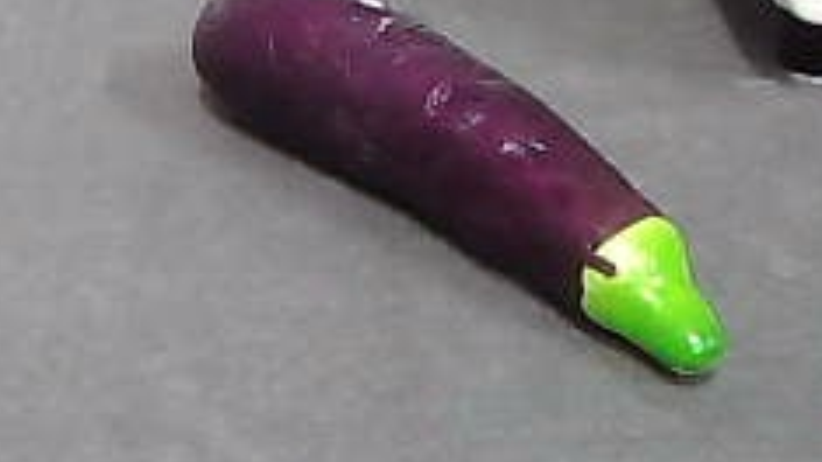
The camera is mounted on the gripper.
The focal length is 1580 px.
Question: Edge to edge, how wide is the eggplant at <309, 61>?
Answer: 36 millimeters

